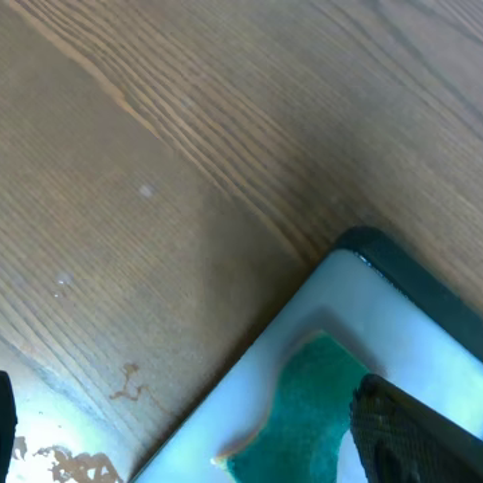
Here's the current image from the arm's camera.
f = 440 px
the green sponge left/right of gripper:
Right.
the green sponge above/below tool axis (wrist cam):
Down 17.0 centimetres.
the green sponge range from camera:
27.5 centimetres.
